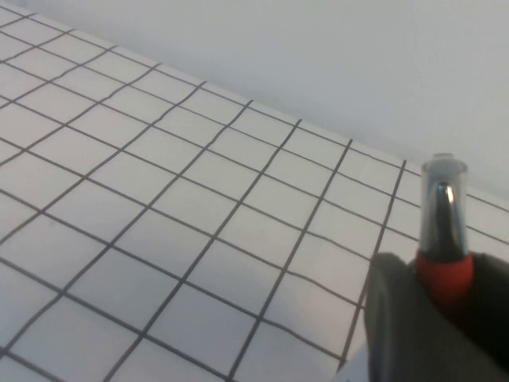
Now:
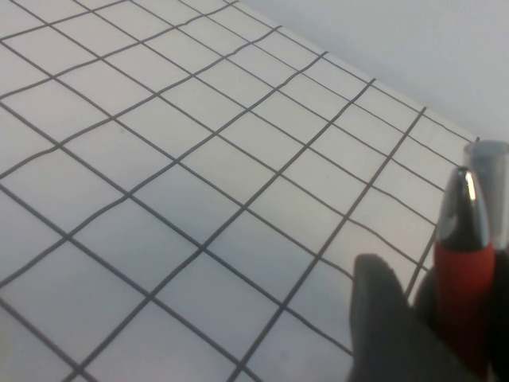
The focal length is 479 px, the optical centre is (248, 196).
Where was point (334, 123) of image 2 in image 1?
[265, 173]
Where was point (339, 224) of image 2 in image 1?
[278, 279]
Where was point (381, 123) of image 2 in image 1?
[310, 165]
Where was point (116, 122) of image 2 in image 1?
[45, 216]
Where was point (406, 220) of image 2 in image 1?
[342, 261]
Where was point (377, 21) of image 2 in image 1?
[292, 67]
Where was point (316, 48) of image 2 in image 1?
[241, 98]
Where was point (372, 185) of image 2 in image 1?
[307, 231]
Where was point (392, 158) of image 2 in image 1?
[324, 199]
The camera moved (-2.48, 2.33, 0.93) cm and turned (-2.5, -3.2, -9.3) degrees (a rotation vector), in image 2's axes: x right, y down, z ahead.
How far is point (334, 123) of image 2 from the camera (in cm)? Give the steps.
In image 1: (265, 173)
Lens distortion: small
With the camera's turn undone = (265, 173) rotated by (2.5, 3.2, 9.3) degrees = (297, 157)
Disparity in x = 297 - 334 = -37 px
Pixels from centre = 297 - 248 = 49 px
Depth = (focal length * move right - pixels from centre * move ahead) / disparity = (479 * (-2.48) - 49 * 0.93) / (-37) = (-1187.92 - 45.57) / (-37) = -1233.49 / (-37) = 33.3 cm
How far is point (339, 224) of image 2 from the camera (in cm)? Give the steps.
In image 1: (278, 279)
Lens distortion: small
With the camera's turn undone = (278, 279) rotated by (2.5, 3.2, 9.3) degrees = (292, 264)
Disparity in x = 292 - 339 = -47 px
Pixels from centre = 292 - 248 = 44 px
Depth = (focal length * move right - pixels from centre * move ahead) / disparity = (479 * (-2.48) - 44 * 0.93) / (-47) = (-1187.92 - 40.92) / (-47) = -1228.84 / (-47) = 26.1 cm
